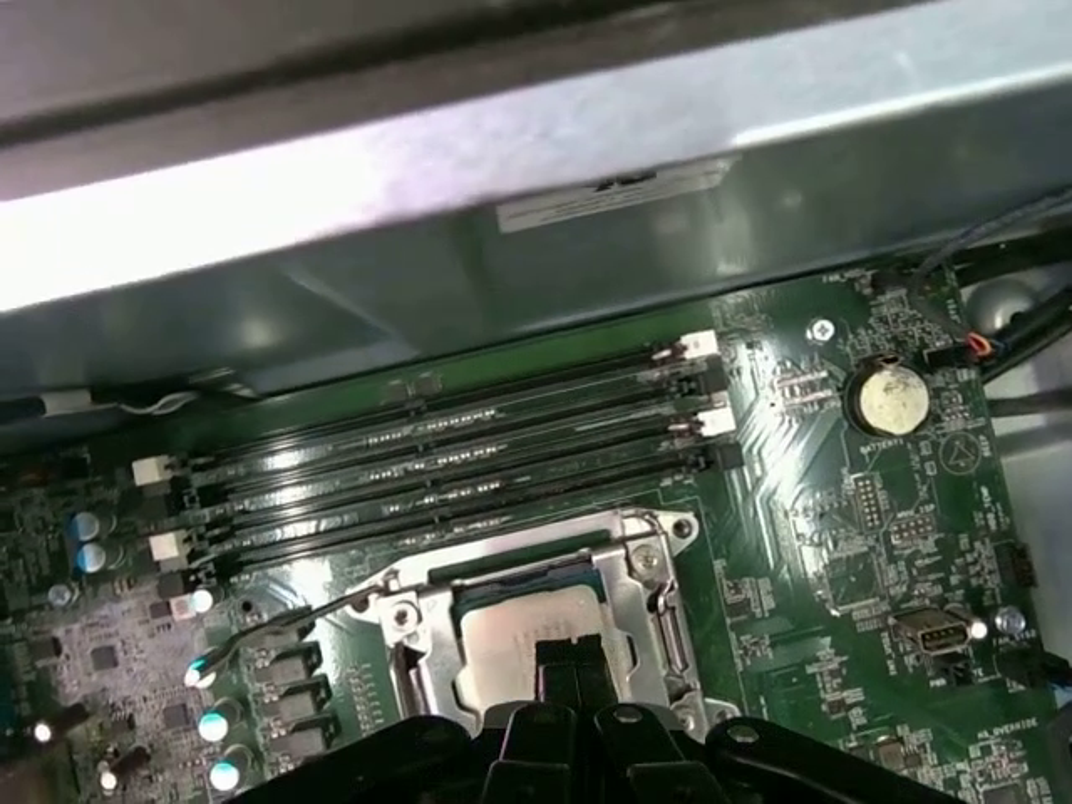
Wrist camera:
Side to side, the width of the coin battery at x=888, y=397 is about 2.3 cm.
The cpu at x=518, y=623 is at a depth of 18.1 cm.
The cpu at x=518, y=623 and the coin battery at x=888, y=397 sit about 12.1 cm from each other.
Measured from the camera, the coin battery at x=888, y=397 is 18.6 cm away.
